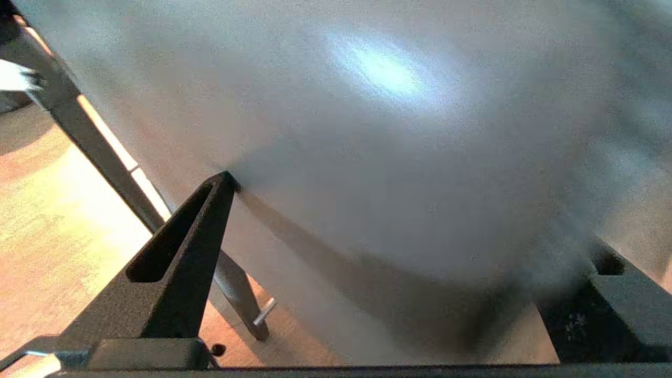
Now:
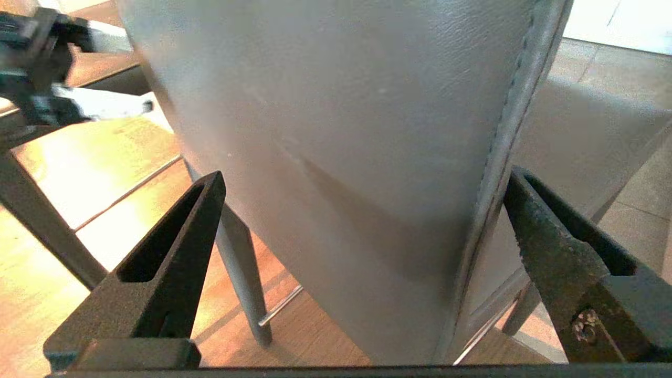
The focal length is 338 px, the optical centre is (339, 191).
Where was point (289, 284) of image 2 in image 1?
hidden
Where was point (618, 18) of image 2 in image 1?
out of view
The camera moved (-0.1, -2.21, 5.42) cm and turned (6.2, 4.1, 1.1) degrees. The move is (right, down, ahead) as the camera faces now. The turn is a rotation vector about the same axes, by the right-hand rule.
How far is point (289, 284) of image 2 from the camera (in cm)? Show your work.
Same point in image 1: hidden, so can't triangulate
Estimated depth ≈ 85.5 cm
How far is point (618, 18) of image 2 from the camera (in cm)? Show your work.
Same point in image 1: out of view, so can't triangulate
Estimated depth ≈ 154.3 cm
